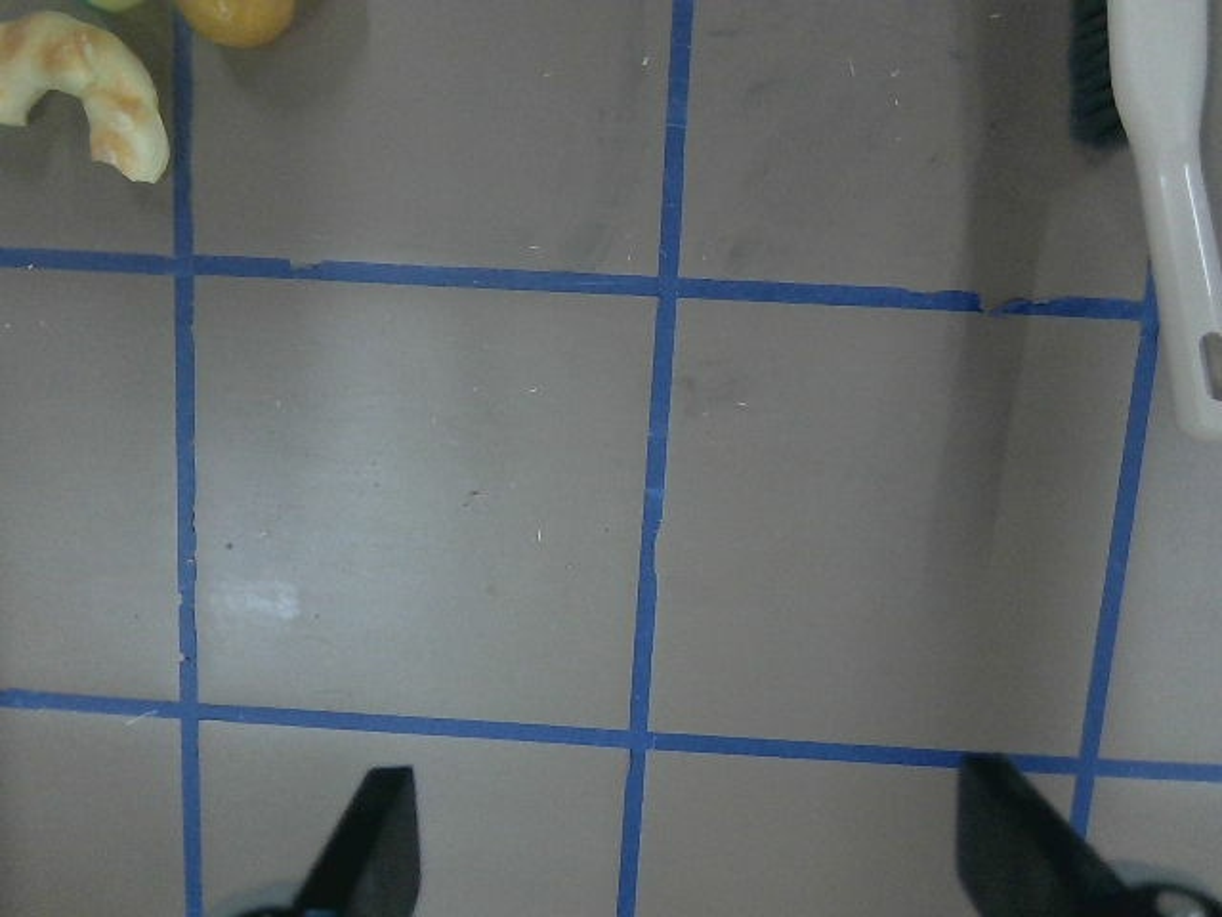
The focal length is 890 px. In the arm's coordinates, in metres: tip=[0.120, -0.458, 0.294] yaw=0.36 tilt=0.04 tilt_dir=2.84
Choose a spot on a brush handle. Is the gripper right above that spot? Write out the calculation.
Brush handle: pixel (1156, 37)
Where the gripper would land: (661, 526)
Error right in the picture ≈ 0.210 m
Error up in the picture ≈ 0.211 m
Picture right, in the arm's axes = (cos(yaw), sin(yaw)) = (cos(0.36), sin(0.36)) = (0.936, 0.352)
Picture up, in the arm's axes = (-sin(yaw), cos(yaw)) = (-0.352, 0.936)
Move = error right × picture right + error up × picture up = 0.210 × (0.936, 0.352) + 0.211 × (-0.352, 0.936) = (0.122, 0.271) m
Goal = tip + move = (0.120, -0.458) + (0.122, 0.271) = (0.242, -0.187) m
Length of the move = √(0.122² + 0.271²) = 0.297 m
Lined up (within 0.02 m)? 0.297 ≥ 0.02, so no
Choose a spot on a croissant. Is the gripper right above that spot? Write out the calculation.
Croissant: pixel (48, 48)
Where the gripper would land: (661, 526)
Error right in the picture ≈ -0.279 m
Error up in the picture ≈ 0.238 m
Picture right, in the arm's axes = (cos(yaw), sin(yaw)) = (cos(0.36), sin(0.36)) = (0.936, 0.352)
Picture up, in the arm's axes = (-sin(yaw), cos(yaw)) = (-0.352, 0.936)
Move = error right × picture right + error up × picture up = -0.279 × (0.936, 0.352) + 0.238 × (-0.352, 0.936) = (-0.345, 0.125) m
Goal = tip + move = (0.120, -0.458) + (-0.345, 0.125) = (-0.225, -0.333) m
Length of the move = √((-0.345)² + 0.125²) = 0.367 m
Lined up (within 0.02 m)? 0.367 ≥ 0.02, so no
